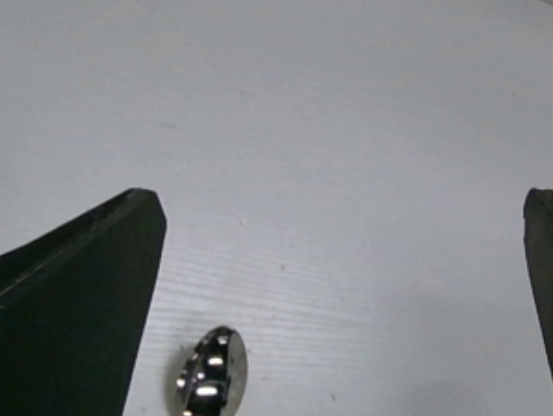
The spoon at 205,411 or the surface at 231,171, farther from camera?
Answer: surface at 231,171
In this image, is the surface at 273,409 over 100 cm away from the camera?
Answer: no
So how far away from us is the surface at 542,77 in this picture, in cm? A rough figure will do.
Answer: 72
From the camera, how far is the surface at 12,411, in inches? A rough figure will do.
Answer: 4
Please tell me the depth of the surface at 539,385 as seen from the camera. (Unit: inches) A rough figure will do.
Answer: 23
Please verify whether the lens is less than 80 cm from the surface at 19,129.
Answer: yes
